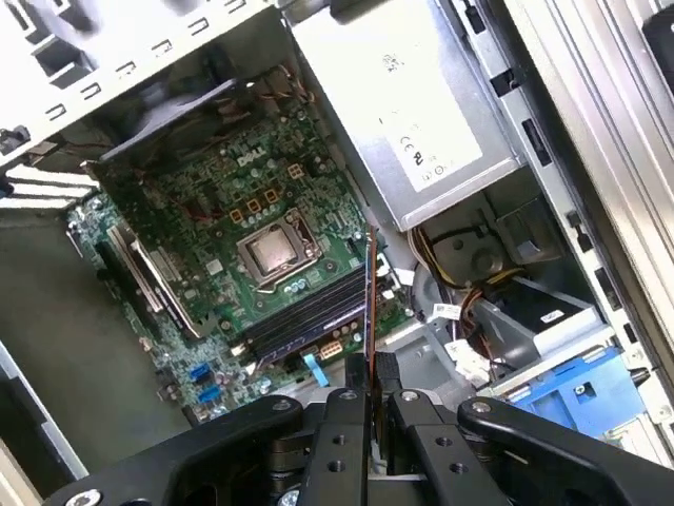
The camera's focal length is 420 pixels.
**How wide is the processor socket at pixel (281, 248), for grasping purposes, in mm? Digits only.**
67

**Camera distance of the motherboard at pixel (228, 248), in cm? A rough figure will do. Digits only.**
39

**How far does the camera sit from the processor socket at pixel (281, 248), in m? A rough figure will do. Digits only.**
0.38

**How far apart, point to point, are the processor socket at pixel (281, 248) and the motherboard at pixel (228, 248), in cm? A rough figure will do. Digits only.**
5

